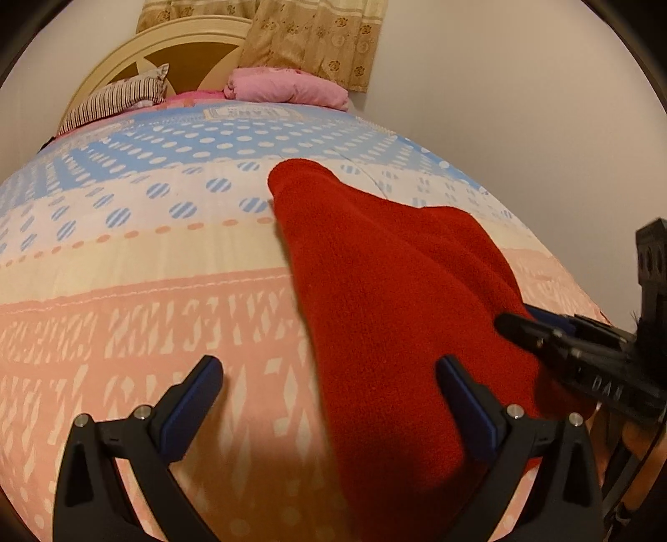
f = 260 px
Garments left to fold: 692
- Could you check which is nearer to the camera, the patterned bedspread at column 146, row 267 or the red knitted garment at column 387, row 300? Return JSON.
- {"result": "red knitted garment"}
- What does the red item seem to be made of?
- It seems to be made of soft knitted or fleecy fabric.
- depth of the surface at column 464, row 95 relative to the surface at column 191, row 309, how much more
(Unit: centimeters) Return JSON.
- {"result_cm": 101.1}
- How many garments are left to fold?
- 692 garments
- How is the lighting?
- Soft and fairly dim
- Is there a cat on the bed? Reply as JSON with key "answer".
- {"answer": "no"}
